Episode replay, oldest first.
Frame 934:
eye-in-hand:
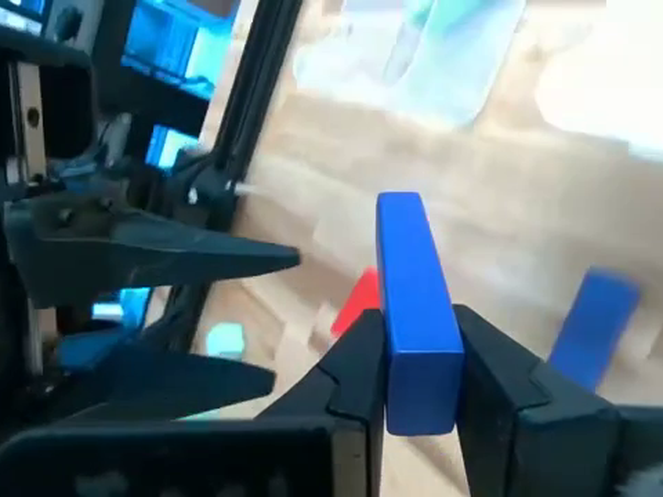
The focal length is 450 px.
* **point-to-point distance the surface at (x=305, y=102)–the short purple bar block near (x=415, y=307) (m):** 0.431
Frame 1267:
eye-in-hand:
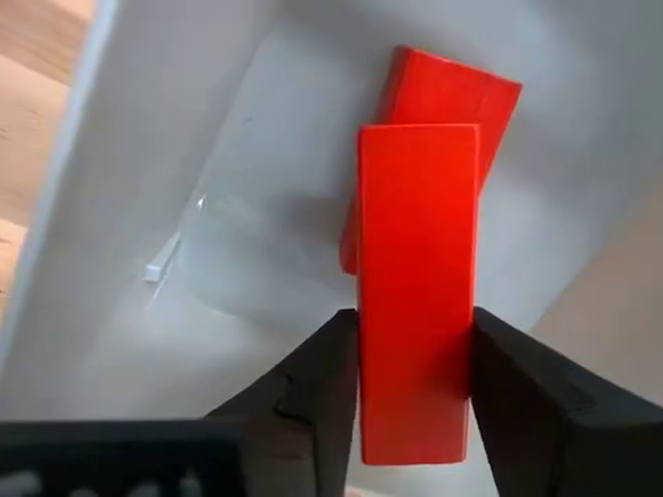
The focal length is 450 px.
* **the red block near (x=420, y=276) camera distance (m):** 0.091
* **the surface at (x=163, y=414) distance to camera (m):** 0.171
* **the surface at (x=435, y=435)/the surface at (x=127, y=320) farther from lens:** surface at (x=127, y=320)
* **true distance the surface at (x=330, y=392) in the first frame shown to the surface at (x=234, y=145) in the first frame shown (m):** 0.538
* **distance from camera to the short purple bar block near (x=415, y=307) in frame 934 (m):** 0.092
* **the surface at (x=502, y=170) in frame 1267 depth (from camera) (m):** 0.135
